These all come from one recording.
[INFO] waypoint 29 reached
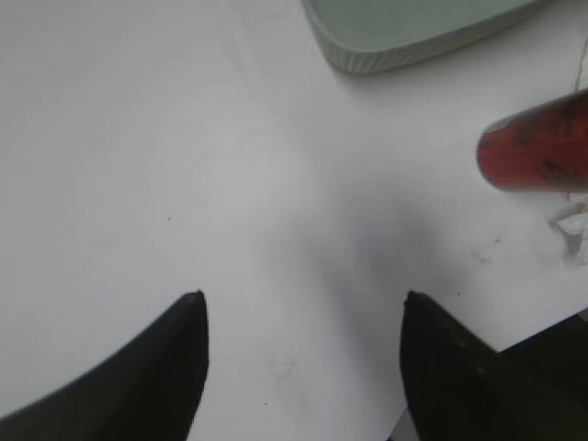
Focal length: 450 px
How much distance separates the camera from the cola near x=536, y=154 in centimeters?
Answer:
25.5
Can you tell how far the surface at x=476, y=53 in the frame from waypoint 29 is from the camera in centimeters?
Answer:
33.8
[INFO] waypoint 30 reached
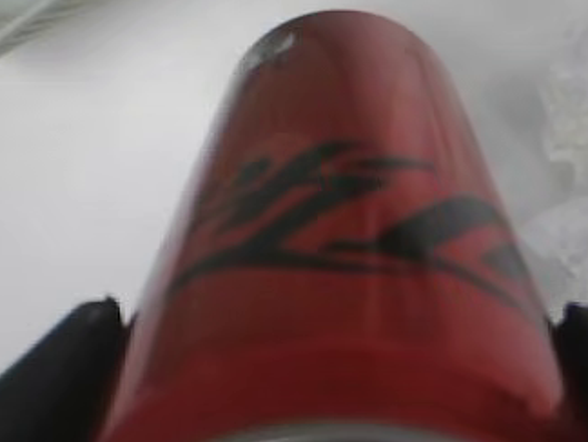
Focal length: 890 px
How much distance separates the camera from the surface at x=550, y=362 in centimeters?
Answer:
10.4
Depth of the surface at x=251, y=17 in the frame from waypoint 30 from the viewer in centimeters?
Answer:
29.4
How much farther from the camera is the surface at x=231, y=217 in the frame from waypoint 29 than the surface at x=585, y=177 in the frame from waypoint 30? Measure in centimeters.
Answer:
5.0
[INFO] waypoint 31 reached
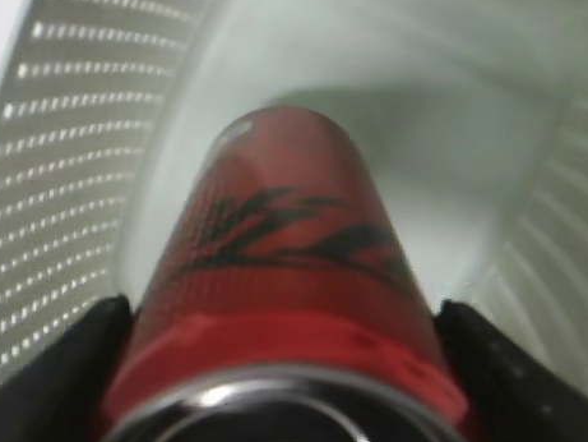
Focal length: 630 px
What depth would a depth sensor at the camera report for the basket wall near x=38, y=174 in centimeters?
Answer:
17.8
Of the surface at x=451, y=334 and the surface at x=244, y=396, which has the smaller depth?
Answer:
surface at x=244, y=396
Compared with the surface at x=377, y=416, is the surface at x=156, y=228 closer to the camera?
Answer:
no
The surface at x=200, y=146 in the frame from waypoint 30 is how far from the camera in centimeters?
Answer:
30.6
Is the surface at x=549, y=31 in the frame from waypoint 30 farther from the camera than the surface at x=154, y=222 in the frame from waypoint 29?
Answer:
no
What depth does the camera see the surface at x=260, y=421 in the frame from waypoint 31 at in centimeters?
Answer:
7.8
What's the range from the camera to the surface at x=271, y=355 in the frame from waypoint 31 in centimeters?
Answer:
7.6
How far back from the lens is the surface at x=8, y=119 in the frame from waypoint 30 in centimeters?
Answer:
30.5
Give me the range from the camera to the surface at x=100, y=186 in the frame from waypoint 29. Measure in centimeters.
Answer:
33.9
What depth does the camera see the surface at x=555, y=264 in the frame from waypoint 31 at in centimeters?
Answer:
18.7
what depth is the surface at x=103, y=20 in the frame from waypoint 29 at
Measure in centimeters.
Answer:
34.0
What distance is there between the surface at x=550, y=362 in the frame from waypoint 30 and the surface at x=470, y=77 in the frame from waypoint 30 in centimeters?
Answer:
20.7
